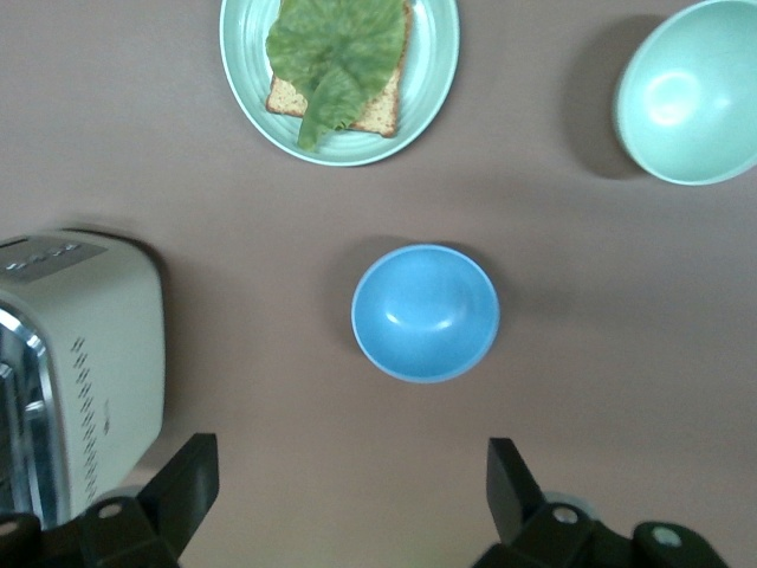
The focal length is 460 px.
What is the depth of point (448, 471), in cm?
53.9
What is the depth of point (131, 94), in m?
0.424
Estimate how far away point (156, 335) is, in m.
0.462
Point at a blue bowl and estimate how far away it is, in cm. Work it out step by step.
Location: (424, 302)
Opposite edges: (351, 314), (498, 314)
Span in pixels = 498 − 351 = 147 px
True span ≈ 13.8 cm
Distance = focal length × true span ÷ span in pixels = 460 × 13.8 ÷ 147 = 43.2 cm
